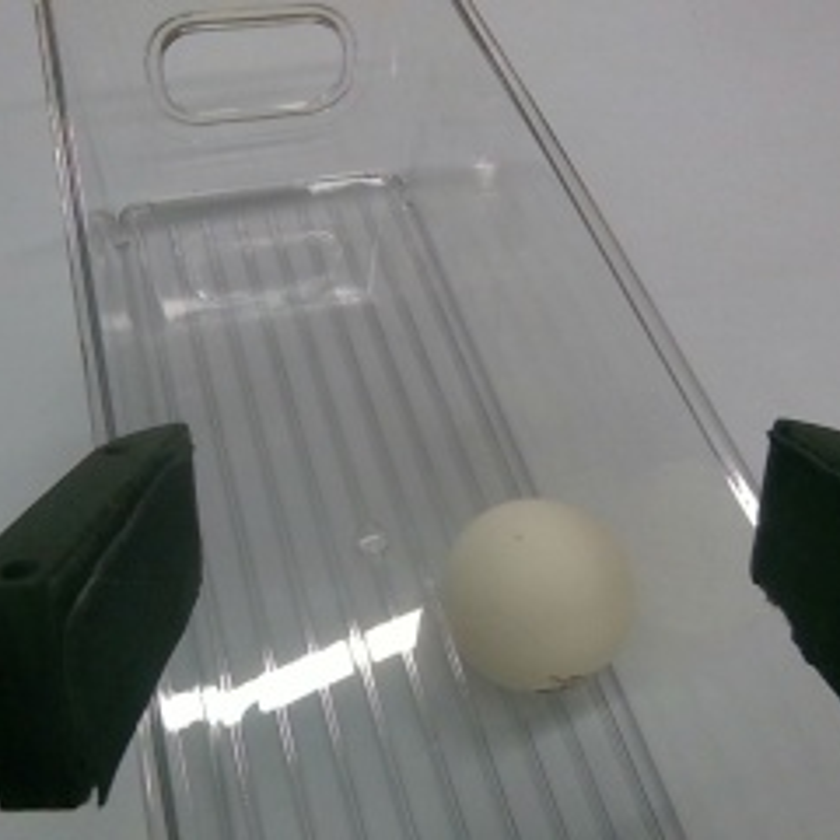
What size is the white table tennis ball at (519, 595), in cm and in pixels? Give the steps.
Physical size ≈ 3.9 cm
Endpoints: (442, 595), (631, 595)
Size in pixels = 631 - 442 = 189 px
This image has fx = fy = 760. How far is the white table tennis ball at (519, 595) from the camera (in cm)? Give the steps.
Distance from the camera = focal length × physical size / size in pixels = 760 × 3.9 / 189 = 15.7 cm
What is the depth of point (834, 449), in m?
0.086
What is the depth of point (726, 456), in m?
0.214
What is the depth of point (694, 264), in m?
0.250
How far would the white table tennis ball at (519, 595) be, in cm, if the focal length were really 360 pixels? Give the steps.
Distance from the camera = focal length × physical size / size in pixels = 360 × 3.9 / 189 = 7.4 cm
